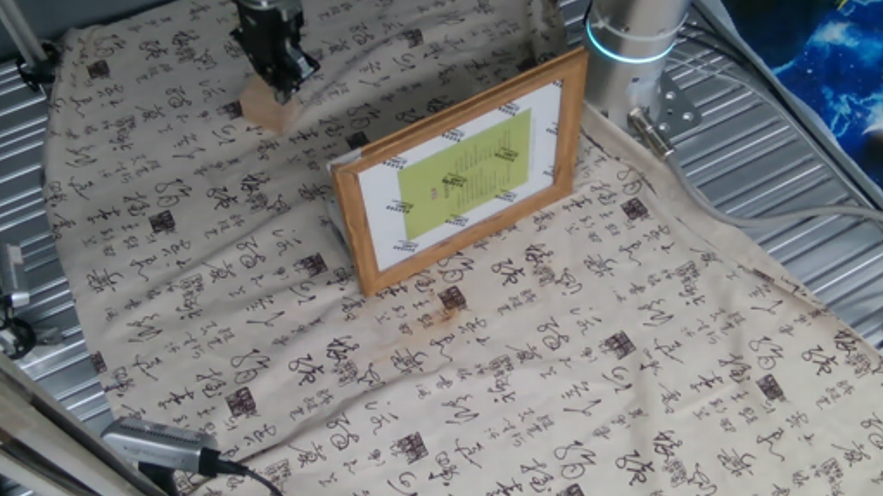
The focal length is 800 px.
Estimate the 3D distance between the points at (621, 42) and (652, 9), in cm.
7.0
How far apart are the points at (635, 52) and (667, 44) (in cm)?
5.1
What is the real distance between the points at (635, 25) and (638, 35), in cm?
1.9
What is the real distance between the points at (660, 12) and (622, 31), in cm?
5.6
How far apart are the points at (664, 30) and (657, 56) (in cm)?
5.2
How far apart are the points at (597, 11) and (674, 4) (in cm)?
10.5
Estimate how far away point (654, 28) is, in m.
1.03
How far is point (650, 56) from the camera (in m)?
1.08
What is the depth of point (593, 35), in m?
1.09
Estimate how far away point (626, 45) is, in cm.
106.1
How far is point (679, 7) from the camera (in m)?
1.01
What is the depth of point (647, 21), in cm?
101.7
